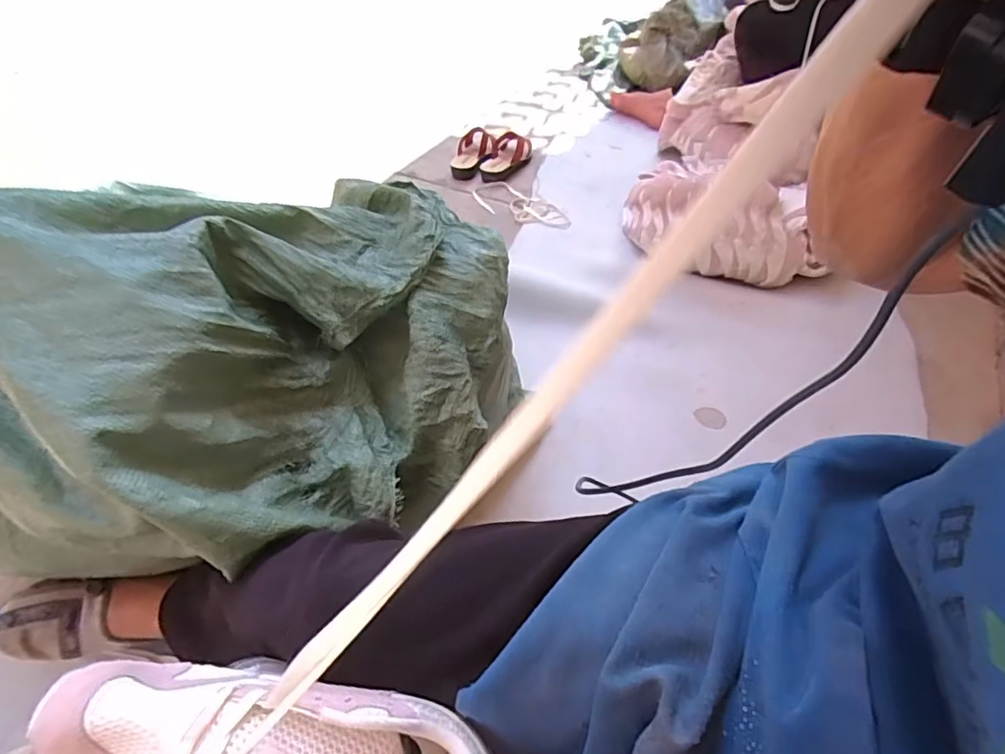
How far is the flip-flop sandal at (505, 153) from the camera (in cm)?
148.8
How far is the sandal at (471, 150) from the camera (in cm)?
151.8
